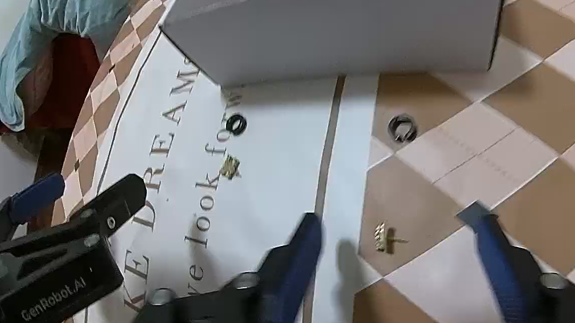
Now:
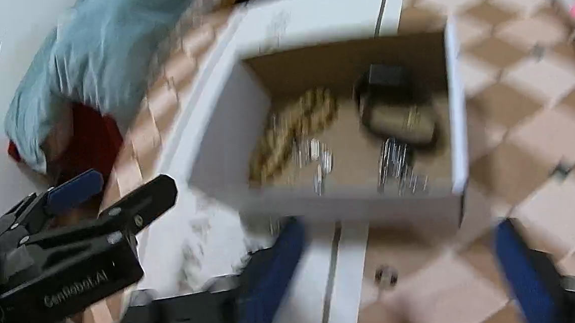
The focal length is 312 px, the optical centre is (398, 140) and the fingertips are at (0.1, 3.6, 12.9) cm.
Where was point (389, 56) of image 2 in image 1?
out of view
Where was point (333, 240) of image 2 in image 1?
[334, 97]
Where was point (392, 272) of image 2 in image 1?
[409, 121]
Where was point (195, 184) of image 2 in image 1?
[173, 29]
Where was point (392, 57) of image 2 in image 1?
out of view
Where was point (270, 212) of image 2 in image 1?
[260, 66]
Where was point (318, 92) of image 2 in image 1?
out of view
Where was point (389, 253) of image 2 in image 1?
[405, 105]
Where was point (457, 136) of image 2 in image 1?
out of view
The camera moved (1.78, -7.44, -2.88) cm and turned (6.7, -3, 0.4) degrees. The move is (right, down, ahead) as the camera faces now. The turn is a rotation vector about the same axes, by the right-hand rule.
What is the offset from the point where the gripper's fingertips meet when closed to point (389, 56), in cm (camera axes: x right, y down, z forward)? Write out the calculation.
Match in image 1: out of view, so can't triangulate
Depth by eye ~ 22.5 cm
Right of the camera ~ -0.6 cm
Down from the camera ~ -6.2 cm
From the fingertips = (right, down, depth) - fingertips = (-0.6, -6.2, 22.5) - (0.1, 3.6, 12.9) = (-0.7, -9.8, 9.6) cm
Between the fingers? no
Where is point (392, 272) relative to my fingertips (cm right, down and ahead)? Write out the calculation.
Match in image 1: (409, 121)
Lens distortion: too large to triangulate
Depth by eye ~ 18.9 cm
Right of the camera ~ -0.4 cm
Down from the camera ~ 8.6 cm
From the fingertips = (right, down, depth) - fingertips = (-0.4, 8.6, 18.9) - (0.1, 3.6, 12.9) = (-0.5, 5.0, 6.0) cm
Between the fingers? no
